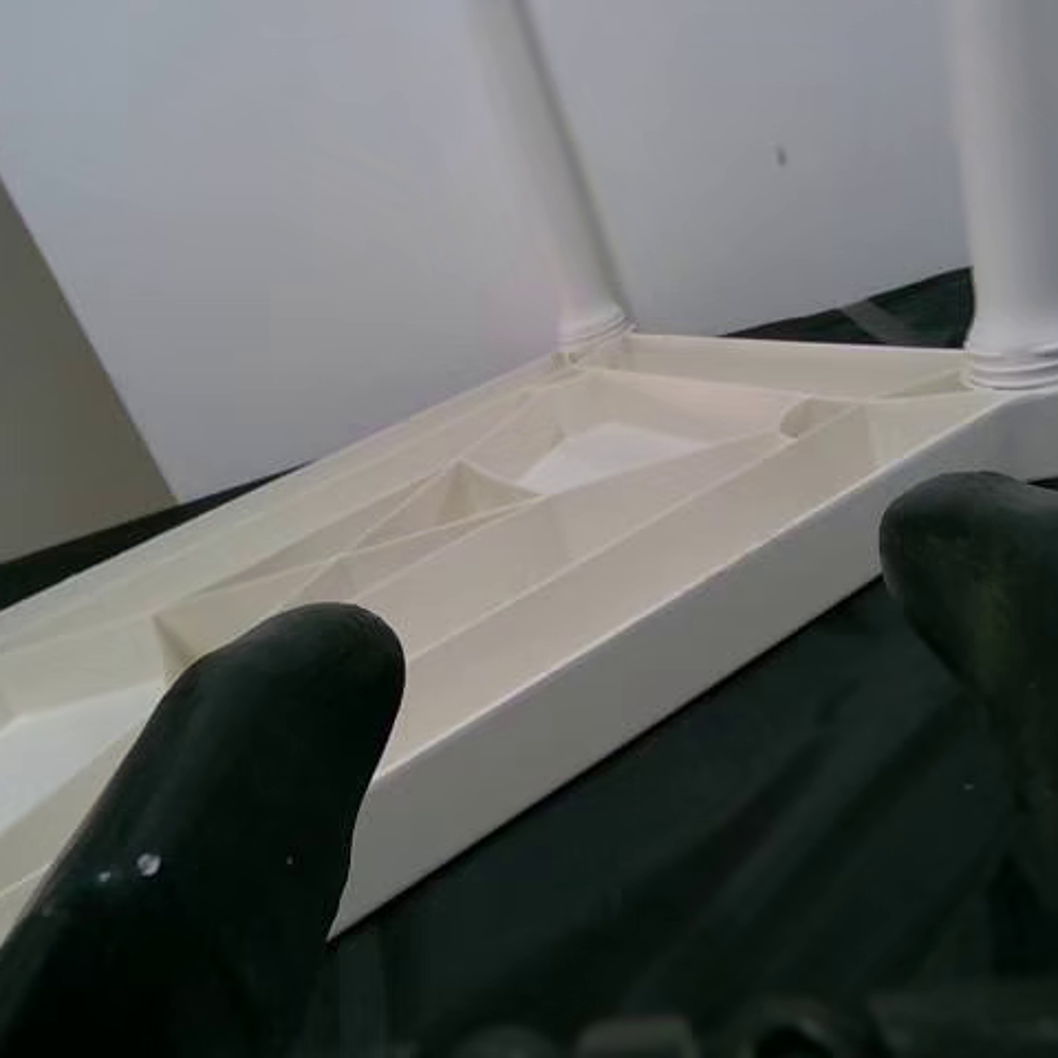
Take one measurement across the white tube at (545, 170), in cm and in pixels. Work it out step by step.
True span ≈ 3.7 cm
Edges: (519, 178), (577, 162)
Span in pixels = √((577 - 519)² + (178 - 162)²) = 60 px
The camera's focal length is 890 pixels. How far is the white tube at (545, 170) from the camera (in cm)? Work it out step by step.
Depth = focal length · true span / span in pixels = 890 · 3.7 / 60 = 54.9 cm
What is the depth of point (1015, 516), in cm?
8.2
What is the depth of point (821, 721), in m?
0.21
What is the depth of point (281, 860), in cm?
7.3
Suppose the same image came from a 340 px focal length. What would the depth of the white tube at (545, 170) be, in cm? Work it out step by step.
Depth = focal length · true span / span in pixels = 340 · 3.7 / 60 = 21.0 cm
